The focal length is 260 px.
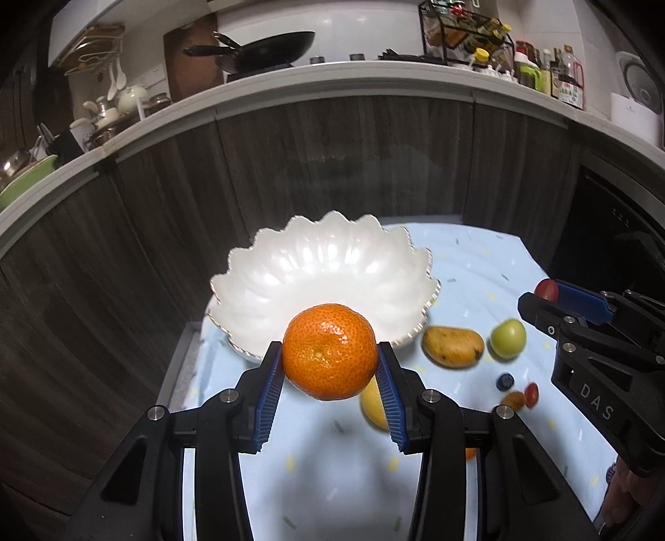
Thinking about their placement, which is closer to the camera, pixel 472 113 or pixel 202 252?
pixel 472 113

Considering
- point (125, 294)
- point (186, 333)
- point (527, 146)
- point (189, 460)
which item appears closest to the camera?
point (189, 460)

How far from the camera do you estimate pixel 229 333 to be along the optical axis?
9.92 inches

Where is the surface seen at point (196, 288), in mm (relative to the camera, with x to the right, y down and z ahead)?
(-449, 16, 779)

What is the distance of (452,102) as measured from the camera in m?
0.412

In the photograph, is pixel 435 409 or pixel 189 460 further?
pixel 189 460

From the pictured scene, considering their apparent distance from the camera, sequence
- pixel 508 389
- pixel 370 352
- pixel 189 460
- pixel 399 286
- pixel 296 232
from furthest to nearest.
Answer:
1. pixel 296 232
2. pixel 399 286
3. pixel 508 389
4. pixel 189 460
5. pixel 370 352

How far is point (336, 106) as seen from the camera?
44.1cm

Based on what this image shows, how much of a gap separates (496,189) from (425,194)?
0.211m

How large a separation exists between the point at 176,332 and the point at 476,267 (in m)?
0.953

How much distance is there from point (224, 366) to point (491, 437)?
0.978 ft

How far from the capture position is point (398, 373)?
3.43 inches

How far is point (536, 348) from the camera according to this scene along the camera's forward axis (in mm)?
244

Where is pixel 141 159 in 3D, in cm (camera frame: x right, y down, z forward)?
(-49.3, -32.3, 47.4)

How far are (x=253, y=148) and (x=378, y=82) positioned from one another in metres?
0.309

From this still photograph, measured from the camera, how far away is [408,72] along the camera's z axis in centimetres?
36.2

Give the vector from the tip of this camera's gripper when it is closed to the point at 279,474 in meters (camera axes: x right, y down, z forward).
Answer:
(-0.047, 0.145, 0.058)

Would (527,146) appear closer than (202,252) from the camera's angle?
Yes

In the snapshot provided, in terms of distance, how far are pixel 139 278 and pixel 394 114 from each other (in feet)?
2.737

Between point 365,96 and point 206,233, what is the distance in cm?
53.1

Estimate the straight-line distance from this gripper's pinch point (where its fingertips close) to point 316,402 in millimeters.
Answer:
149

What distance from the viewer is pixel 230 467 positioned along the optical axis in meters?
0.045

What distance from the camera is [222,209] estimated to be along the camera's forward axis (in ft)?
1.958

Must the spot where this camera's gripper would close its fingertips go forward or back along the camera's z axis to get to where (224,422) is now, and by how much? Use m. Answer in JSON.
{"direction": "back", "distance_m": 0.071}

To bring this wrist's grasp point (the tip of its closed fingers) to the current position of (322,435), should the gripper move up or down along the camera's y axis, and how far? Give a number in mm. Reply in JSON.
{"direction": "down", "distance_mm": 114}

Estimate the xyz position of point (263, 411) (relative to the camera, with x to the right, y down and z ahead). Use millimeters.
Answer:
(-21, 41, 72)

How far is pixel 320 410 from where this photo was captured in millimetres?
240
